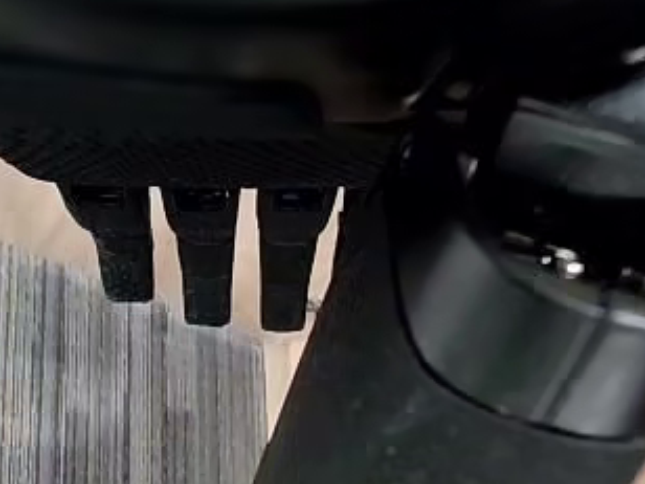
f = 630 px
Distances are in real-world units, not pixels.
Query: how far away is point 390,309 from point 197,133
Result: about 2.7 cm
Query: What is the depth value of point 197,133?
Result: about 6.7 cm
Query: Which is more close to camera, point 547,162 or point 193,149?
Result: point 547,162
